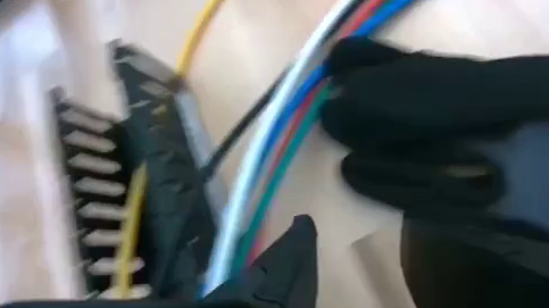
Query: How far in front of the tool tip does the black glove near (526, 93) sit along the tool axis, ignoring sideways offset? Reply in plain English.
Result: The approach depth from the fingertips to the black glove near (526, 93) is about 3 centimetres.
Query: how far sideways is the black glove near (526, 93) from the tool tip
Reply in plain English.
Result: In the left-right direction, the black glove near (526, 93) is displaced from the claw by 6 centimetres to the right.
